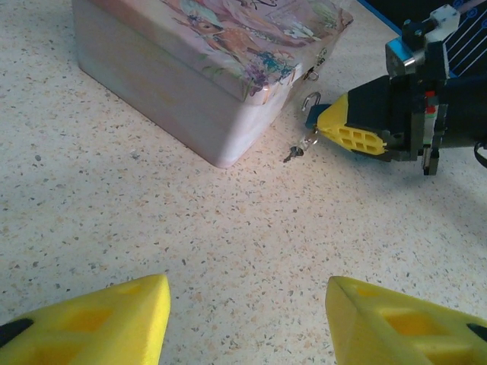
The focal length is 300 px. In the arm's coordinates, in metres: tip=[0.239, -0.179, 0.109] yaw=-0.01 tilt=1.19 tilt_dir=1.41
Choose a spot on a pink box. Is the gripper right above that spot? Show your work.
Pink box: at (210, 68)
Spot straight below the gripper: (187, 348)
Error right in the picture ≈ -0.020 m (measured parallel to the ground, though from here the point appears right of the landing spot)
Error up in the picture ≈ 0.146 m
Picture right, in the arm's axes = (cos(yaw), sin(yaw)) = (cos(-0.01), sin(-0.01)) = (1.000, -0.010)
Picture up, in the arm's axes = (-sin(yaw), cos(yaw)) = (0.010, 1.000)
Move = error right × picture right + error up × picture up = -0.020 × (1.000, -0.010) + 0.146 × (0.010, 1.000) = (-0.019, 0.146) m
Target = tip + move = (0.239, -0.179) + (-0.019, 0.146) = (0.220, -0.033) m
Distance to move = √((-0.019)² + 0.146²) = 0.147 m
Lined up (within 0.02 m)? 0.147 ≥ 0.02, so no
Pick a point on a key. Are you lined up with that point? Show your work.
Key: at (297, 151)
Spot straight below the gripper: (187, 348)
Error right in the picture ≈ 0.086 m
Error up in the picture ≈ 0.182 m
Picture right, in the arm's axes = (cos(yaw), sin(yaw)) = (cos(-0.01), sin(-0.01)) = (1.000, -0.010)
Picture up, in the arm's axes = (-sin(yaw), cos(yaw)) = (0.010, 1.000)
Move = error right × picture right + error up × picture up = 0.086 × (1.000, -0.010) + 0.182 × (0.010, 1.000) = (0.088, 0.181) m
Target = tip + move = (0.239, -0.179) + (0.088, 0.181) = (0.327, 0.002) m
Distance to move = √(0.088² + 0.181²) = 0.201 m
Lined up (within 0.02 m)? 0.201 ≥ 0.02, so no
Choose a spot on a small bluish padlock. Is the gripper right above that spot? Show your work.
Small bluish padlock: at (318, 108)
Spot straight below the gripper: (187, 348)
Error right in the picture ≈ 0.098 m
Error up in the picture ≈ 0.217 m
Picture right, in the arm's axes = (cos(yaw), sin(yaw)) = (cos(-0.01), sin(-0.01)) = (1.000, -0.010)
Picture up, in the arm's axes = (-sin(yaw), cos(yaw)) = (0.010, 1.000)
Move = error right × picture right + error up × picture up = 0.098 × (1.000, -0.010) + 0.217 × (0.010, 1.000) = (0.100, 0.216) m
Target = tip + move = (0.239, -0.179) + (0.100, 0.216) = (0.339, 0.037) m
Distance to move = √(0.100² + 0.216²) = 0.238 m
Lined up (within 0.02 m)? 0.238 ≥ 0.02, so no
